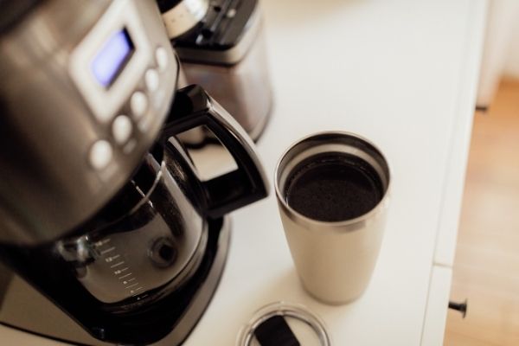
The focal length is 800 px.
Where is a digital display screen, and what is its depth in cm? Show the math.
Location: (112, 58)
Opposite edges: (99, 82), (127, 31)
Apparent span = √((127 − 99)² + (82 − 31)²) = 58 px
Actual span ≈ 3.8 cm
Distance = focal length × actual span ÷ apparent span = 800 × 3.8 ÷ 58 = 52.4 cm
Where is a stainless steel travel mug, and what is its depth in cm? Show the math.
Location: (333, 240)
Opposite edges: (329, 131), (336, 303)
Apparent span = √((336 − 329)² + (303 − 131)²) = 172 px
Actual span ≈ 13.9 cm
Distance = focal length × actual span ÷ apparent span = 800 × 13.9 ÷ 172 = 64.7 cm
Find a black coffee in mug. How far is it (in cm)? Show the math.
Location: (333, 187)
Opposite edges: (285, 188), (382, 186)
Apparent span = √((382 − 285)² + (188 − 186)²) = 97 px
Actual span ≈ 7.9 cm
Distance = focal length × actual span ÷ apparent span = 800 × 7.9 ÷ 97 = 65.2 cm
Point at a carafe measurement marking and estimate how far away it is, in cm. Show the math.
Location: (122, 271)
Opposite edges: (99, 240), (138, 298)
Apparent span = √((138 − 99)² + (298 − 240)²) = 70 px
Actual span ≈ 5.8 cm
Distance = focal length × actual span ÷ apparent span = 800 × 5.8 ÷ 70 = 66.3 cm
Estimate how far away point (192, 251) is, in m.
0.70
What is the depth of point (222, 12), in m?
0.77
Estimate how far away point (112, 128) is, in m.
0.51
